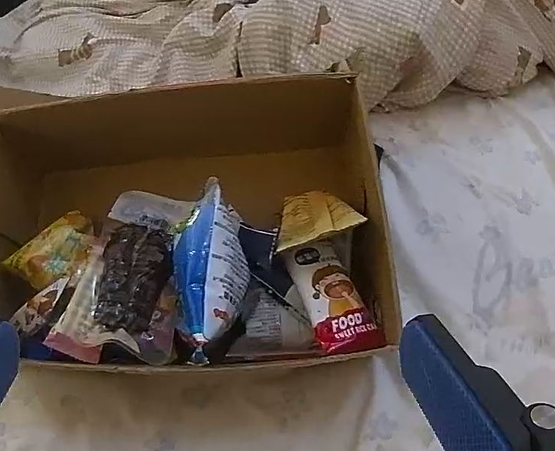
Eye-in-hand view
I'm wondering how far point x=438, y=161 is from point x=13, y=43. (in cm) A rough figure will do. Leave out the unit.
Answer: 71
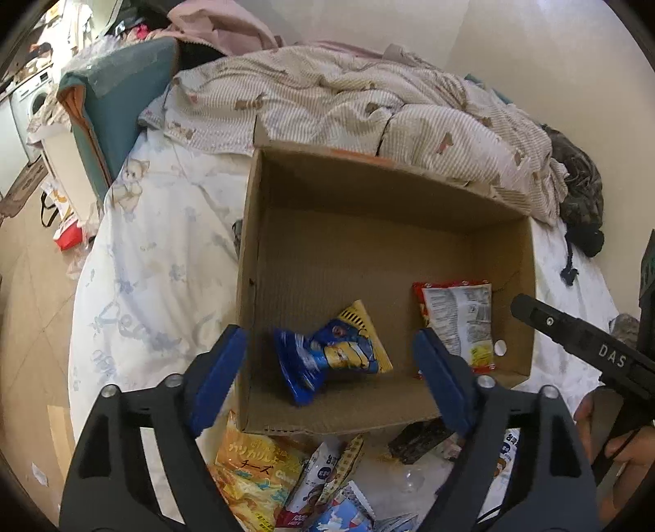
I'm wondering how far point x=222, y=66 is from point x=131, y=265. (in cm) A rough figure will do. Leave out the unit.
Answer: 55
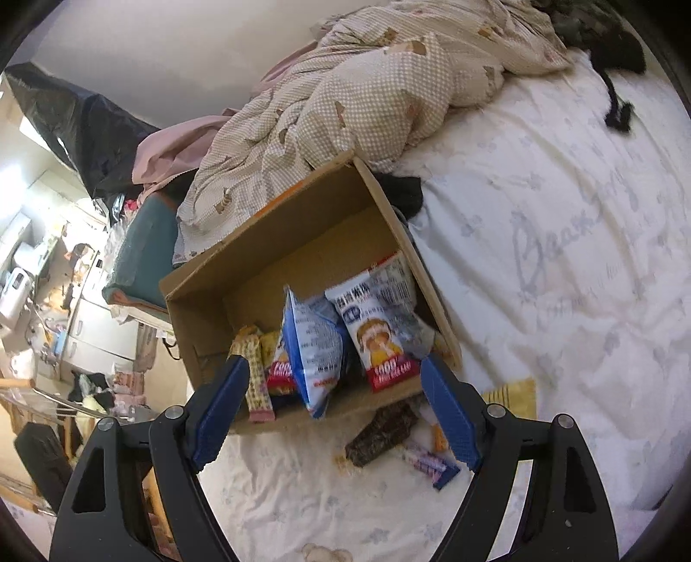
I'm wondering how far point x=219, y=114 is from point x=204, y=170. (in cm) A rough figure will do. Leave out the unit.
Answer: 93
